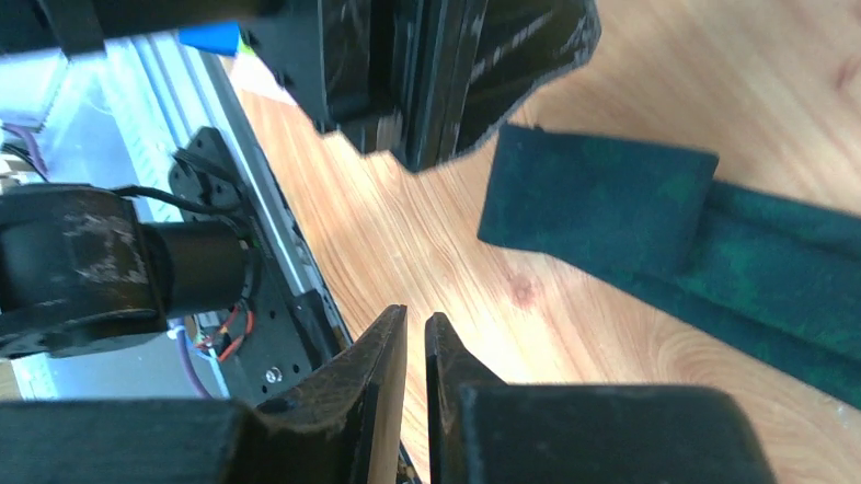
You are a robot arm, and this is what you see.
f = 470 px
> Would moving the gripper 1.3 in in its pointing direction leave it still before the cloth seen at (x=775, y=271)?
nope
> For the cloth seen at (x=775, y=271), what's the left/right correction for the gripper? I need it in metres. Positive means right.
0.125
